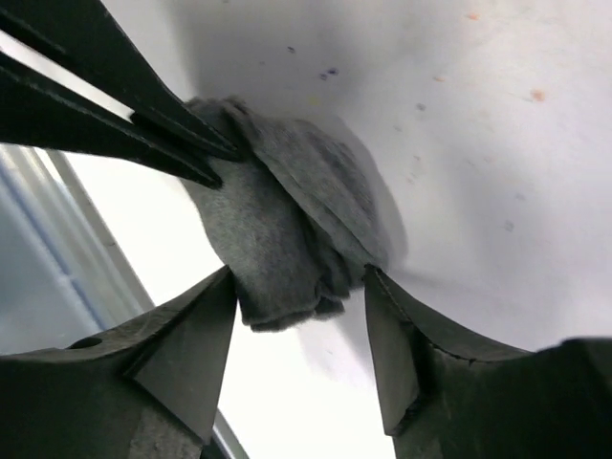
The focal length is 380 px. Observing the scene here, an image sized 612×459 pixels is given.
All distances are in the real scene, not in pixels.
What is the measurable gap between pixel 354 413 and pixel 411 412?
0.431ft

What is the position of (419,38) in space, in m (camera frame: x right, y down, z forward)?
(0.031, -0.055, 0.109)

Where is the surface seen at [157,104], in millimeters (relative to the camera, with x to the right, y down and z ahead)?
(-39, -30, 93)

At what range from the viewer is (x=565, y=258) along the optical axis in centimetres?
11.5

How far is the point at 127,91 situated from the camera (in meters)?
0.09

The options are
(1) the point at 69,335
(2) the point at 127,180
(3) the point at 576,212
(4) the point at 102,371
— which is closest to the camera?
(4) the point at 102,371

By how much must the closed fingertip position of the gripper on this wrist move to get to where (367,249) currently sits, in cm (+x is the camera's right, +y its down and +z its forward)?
(2.4, -1.1, -1.7)

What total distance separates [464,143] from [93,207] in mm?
220

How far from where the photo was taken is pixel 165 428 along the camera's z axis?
3.15 inches

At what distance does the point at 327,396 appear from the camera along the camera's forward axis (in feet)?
0.66

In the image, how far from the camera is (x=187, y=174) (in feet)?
0.37

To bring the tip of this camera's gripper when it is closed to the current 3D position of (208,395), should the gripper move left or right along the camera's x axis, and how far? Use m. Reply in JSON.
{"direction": "left", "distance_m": 0.026}

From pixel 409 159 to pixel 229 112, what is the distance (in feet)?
0.20

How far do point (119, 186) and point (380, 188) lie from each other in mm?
154

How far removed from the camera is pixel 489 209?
0.394 feet

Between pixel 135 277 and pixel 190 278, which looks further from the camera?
pixel 135 277

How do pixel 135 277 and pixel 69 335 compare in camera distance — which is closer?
pixel 135 277

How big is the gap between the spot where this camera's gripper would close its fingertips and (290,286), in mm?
24

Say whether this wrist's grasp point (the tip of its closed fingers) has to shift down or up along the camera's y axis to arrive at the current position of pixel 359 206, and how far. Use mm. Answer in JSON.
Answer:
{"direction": "up", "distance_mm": 26}

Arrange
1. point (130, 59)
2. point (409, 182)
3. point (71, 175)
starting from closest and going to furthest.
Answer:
point (130, 59), point (409, 182), point (71, 175)

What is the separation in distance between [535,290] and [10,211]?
34.6 centimetres

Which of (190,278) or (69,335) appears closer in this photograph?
(190,278)

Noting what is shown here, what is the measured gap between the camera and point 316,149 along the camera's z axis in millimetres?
125

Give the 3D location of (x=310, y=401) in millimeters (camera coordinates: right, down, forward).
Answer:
(-2, 97, 209)

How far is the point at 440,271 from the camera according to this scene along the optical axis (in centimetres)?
13.7

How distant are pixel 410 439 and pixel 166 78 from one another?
0.16 metres

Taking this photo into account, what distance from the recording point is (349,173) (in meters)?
0.13
